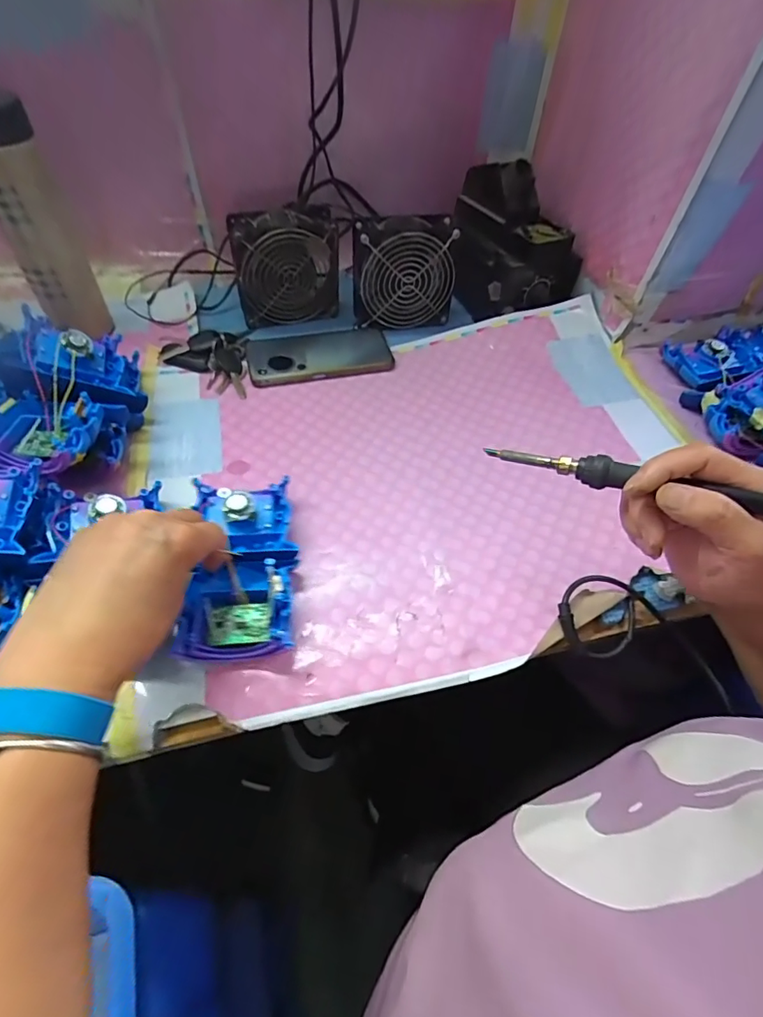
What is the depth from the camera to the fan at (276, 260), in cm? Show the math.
Edges: (282, 207), (282, 325)
Physical span across the view ≈ 14.3 cm
Span in the image = 325 - 207 = 118 px
Focal length ≈ 490 px
Distance = focal length * physical span / span in the image = 490 * 14.3 / 118 = 59.4 cm
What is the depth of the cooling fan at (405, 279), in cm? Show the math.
Edges: (405, 215), (405, 329)
Physical span across the view ≈ 13.9 cm
Span in the image = 329 - 215 = 114 px
Distance = focal length * physical span / span in the image = 490 * 13.9 / 114 = 59.7 cm
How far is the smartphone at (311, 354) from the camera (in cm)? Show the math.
Edges: (247, 365), (390, 349)
Physical span across the view ≈ 17.3 cm
Span in the image = sqrt((390 - 247)^2 + (365 - 349)^2) = 144 px
Distance = focal length * physical span / span in the image = 490 * 17.3 / 144 = 58.9 cm
